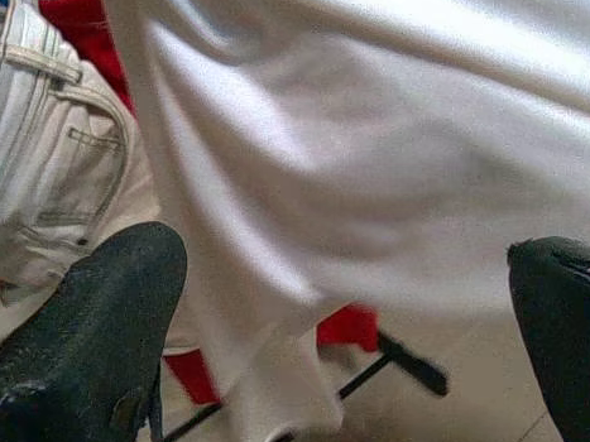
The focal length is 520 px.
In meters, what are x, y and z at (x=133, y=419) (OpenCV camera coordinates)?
(-0.023, 0.029, 0.075)

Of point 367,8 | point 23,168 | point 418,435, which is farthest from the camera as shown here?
point 418,435

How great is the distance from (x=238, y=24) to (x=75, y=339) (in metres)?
0.170

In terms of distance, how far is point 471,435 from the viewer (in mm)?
958

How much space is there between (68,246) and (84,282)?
0.424m

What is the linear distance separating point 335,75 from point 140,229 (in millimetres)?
121

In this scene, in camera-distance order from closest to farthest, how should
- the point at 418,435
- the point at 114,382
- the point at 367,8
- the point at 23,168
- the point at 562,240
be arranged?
the point at 114,382 < the point at 562,240 < the point at 367,8 < the point at 23,168 < the point at 418,435

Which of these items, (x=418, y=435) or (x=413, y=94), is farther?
(x=418, y=435)

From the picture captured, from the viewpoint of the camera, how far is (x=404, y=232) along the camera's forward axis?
0.676 feet

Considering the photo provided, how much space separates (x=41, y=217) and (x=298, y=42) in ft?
1.050

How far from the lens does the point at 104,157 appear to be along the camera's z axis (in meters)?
0.435

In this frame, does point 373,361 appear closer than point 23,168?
No

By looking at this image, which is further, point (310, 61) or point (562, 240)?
point (310, 61)

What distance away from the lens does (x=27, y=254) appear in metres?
0.455

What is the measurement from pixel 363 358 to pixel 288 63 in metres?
1.001

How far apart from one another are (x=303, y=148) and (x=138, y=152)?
290mm

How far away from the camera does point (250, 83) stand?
0.215m

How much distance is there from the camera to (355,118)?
19.1cm

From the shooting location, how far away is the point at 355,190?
20.2 cm

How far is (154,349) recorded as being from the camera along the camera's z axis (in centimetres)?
8.6

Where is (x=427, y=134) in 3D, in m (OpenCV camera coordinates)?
(0.046, -0.030, 0.176)

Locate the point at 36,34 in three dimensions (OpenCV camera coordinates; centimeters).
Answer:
(-19.5, -14.1, 38.6)

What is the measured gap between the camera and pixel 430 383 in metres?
1.015
